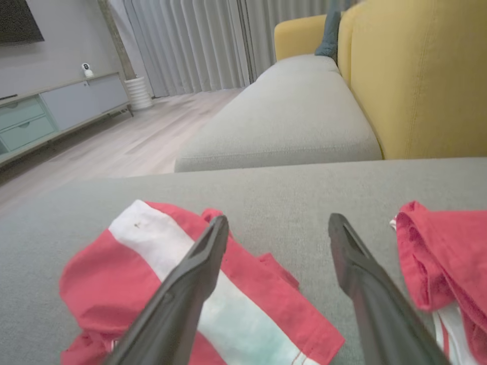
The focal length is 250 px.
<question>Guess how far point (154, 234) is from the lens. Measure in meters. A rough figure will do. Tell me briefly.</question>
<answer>The depth is 0.2 m.</answer>
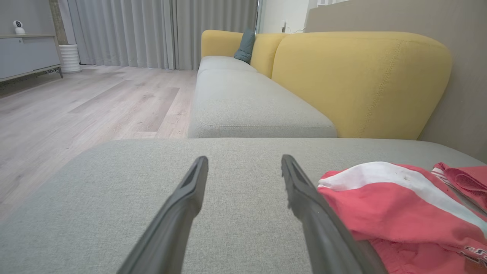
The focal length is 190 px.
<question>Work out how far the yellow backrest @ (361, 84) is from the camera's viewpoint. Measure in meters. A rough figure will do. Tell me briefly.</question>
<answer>Its depth is about 0.7 m.</answer>
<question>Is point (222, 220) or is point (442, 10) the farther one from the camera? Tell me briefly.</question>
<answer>Point (442, 10).</answer>
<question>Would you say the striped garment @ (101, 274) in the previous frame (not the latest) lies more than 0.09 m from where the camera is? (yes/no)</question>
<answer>Yes</answer>
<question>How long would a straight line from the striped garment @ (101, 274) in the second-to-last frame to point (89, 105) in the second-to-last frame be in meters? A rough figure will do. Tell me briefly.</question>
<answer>Somewhere around 2.9 m.</answer>
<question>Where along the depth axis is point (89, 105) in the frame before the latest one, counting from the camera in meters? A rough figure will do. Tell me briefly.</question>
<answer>Roughly 2.6 m from the viewpoint.</answer>
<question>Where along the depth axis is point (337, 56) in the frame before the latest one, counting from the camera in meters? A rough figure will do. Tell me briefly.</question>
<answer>Its depth is about 2.1 m.</answer>
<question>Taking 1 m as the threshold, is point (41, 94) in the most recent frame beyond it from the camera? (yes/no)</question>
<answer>Yes</answer>
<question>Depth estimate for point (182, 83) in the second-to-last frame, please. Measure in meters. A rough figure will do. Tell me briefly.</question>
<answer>Maybe 4.0 m.</answer>
